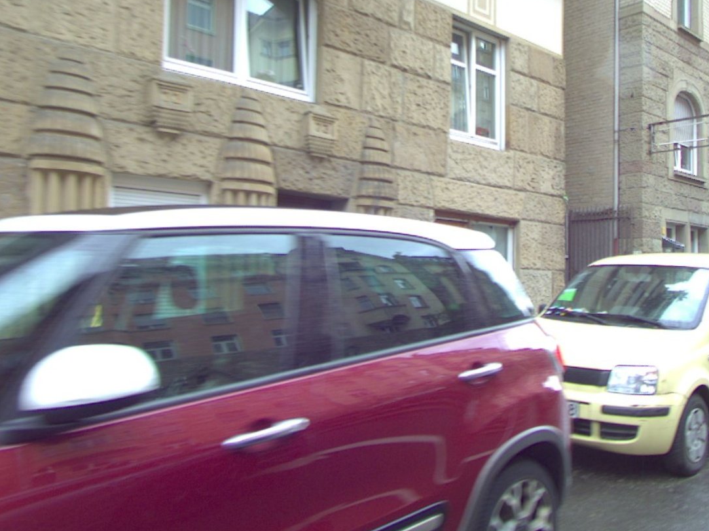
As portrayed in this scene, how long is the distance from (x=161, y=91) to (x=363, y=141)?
8.98 feet

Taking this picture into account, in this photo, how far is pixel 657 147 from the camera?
1346 cm

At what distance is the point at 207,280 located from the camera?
1.92m

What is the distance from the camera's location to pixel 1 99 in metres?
5.59

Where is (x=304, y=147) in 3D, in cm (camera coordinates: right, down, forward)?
(-60, -134, 765)

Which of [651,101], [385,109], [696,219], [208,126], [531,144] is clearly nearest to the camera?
[208,126]

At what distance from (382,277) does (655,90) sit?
43.1 feet

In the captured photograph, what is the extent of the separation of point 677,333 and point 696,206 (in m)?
11.6

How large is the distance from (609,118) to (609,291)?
28.5ft

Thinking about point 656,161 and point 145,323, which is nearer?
point 145,323

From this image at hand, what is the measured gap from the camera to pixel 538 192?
10718 mm

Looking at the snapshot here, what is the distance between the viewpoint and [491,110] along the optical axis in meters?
10.8

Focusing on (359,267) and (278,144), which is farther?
(278,144)

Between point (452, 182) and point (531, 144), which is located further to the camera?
point (531, 144)

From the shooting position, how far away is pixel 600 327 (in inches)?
197

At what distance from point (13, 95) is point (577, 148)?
11963mm

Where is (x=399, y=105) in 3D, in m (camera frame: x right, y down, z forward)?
(0.60, -2.07, 8.66)

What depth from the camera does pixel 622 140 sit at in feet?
44.8

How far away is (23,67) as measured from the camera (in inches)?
223

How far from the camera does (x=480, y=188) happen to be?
32.0ft

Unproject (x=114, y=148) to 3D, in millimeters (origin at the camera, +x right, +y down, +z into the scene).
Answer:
(-2299, -1085, 6198)

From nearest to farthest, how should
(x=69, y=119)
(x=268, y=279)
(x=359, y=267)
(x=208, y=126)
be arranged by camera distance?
(x=268, y=279) → (x=359, y=267) → (x=69, y=119) → (x=208, y=126)

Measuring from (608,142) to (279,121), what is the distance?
358 inches
